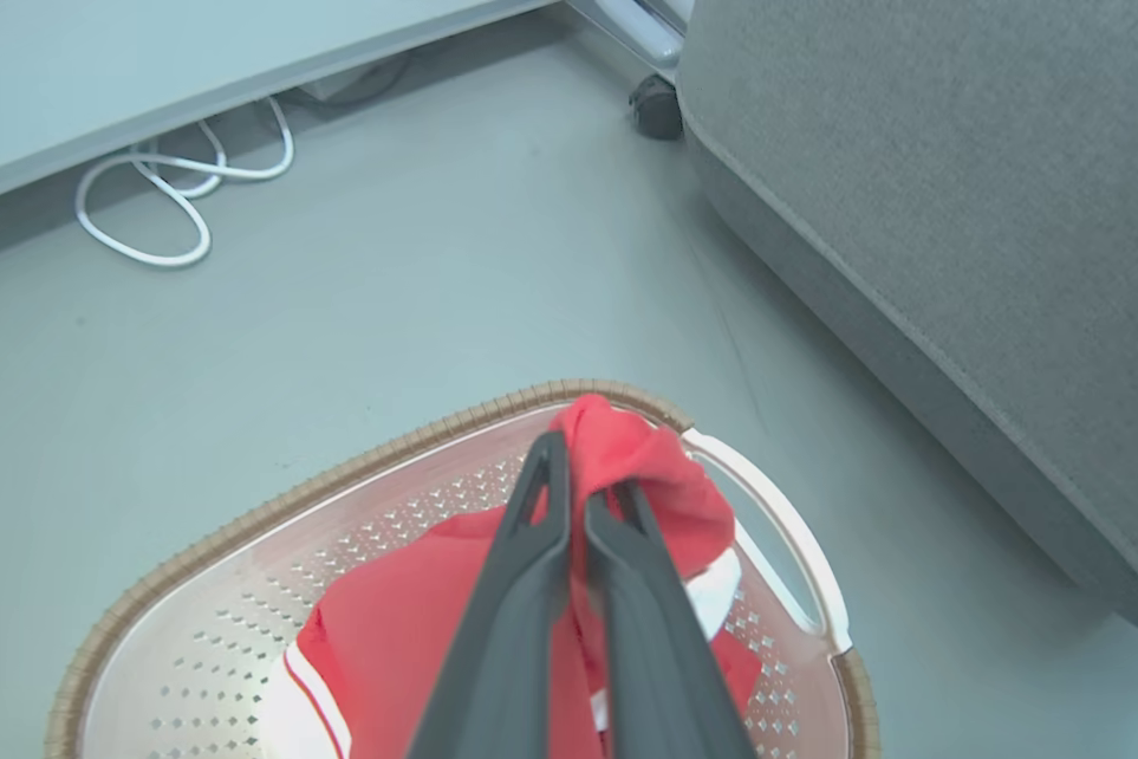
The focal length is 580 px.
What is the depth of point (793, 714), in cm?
26.6
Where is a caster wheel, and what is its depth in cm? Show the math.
Position in the image: (656, 108)
Endpoints: (647, 77), (662, 140)
Span in pixels = √((662 − 647)² + (140 − 77)²) = 65 px
True span ≈ 6.4 cm
Depth = focal length × true span ÷ span in pixels = 580 × 6.4 ÷ 65 = 57.1 cm
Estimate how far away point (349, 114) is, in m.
0.586
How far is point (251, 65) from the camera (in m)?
0.478
